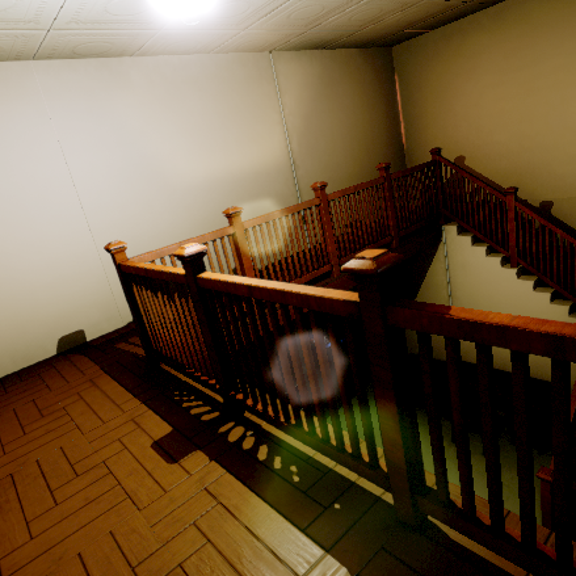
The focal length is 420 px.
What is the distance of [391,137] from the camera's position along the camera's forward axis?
758 cm

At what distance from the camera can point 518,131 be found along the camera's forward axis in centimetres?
635

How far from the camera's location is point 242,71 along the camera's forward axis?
546 cm

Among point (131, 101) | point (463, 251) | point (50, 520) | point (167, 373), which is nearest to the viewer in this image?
point (50, 520)

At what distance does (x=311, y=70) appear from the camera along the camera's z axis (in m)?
6.22

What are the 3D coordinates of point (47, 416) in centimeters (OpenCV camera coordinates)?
(-179, 96, 310)

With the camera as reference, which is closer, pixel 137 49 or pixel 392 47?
pixel 137 49

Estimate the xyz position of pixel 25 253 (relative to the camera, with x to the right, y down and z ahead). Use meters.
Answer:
(-2.59, -0.34, 4.10)

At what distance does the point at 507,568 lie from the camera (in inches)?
55.9

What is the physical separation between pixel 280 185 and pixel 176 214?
1.69m

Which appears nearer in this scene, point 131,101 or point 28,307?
point 28,307

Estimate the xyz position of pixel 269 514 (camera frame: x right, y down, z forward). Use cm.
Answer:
(-8, 99, 183)

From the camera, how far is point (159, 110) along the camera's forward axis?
4.82 meters

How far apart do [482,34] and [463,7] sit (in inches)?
28.3

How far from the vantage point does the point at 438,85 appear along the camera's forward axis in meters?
6.98

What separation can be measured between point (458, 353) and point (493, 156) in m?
6.57

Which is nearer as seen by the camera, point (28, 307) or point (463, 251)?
point (28, 307)

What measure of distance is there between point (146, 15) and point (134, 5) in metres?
0.24

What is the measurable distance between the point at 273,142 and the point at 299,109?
28.3 inches

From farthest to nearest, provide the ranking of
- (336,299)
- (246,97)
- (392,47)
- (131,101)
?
1. (392,47)
2. (246,97)
3. (131,101)
4. (336,299)

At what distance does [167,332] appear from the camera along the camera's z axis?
10.1 ft

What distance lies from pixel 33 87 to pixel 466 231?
18.4ft

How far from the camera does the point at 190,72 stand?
5.02m
